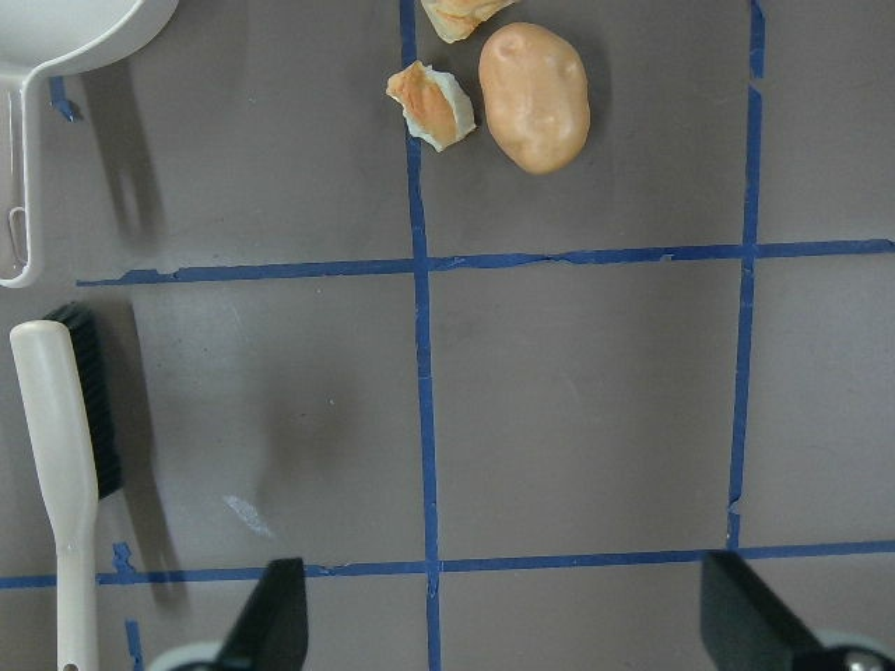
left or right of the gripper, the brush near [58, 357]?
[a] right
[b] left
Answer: b
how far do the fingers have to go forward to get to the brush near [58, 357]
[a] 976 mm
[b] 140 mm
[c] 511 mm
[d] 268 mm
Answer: d
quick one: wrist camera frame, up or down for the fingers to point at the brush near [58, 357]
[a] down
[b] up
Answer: b
